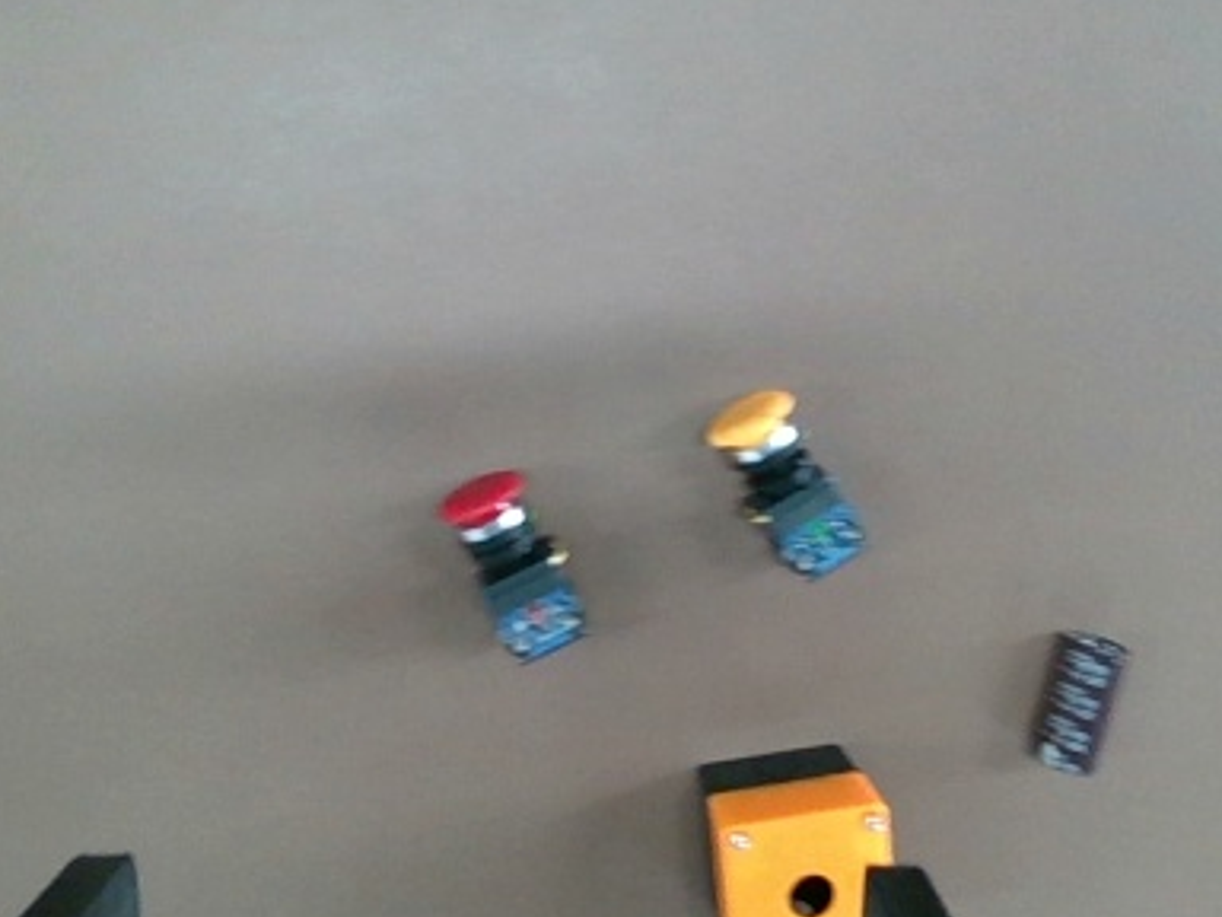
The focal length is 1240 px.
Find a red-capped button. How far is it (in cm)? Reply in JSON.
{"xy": [482, 498], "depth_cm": 52.7}
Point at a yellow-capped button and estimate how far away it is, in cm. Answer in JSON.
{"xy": [758, 412], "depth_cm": 52.9}
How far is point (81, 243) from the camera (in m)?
0.512
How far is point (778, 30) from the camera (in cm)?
52.2
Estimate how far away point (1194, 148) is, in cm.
54.8
